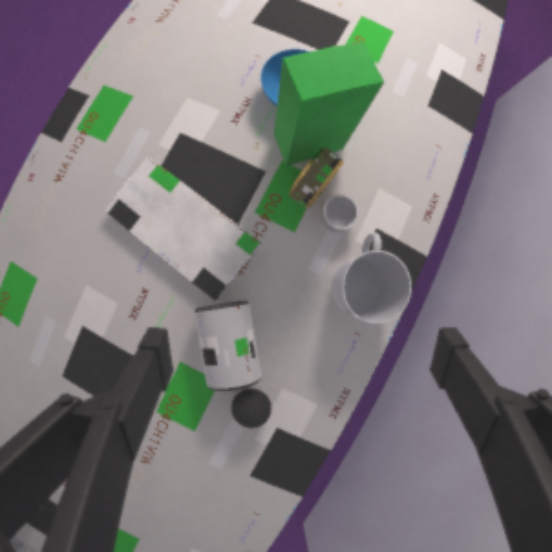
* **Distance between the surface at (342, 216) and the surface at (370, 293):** 11.8 centimetres
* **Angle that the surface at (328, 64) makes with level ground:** 0°
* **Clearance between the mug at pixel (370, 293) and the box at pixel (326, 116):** 13.6 centimetres
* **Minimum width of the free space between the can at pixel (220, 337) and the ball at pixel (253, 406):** 1.2 centimetres
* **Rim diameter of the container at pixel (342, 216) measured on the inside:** 4.4 centimetres
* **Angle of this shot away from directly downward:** 3°
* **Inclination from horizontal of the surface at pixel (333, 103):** 89°
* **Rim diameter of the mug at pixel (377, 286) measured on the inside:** 8.6 centimetres
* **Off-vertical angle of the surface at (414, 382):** 0°
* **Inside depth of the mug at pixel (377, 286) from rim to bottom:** 8.8 centimetres
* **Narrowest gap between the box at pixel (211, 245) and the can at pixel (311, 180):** 7.5 centimetres
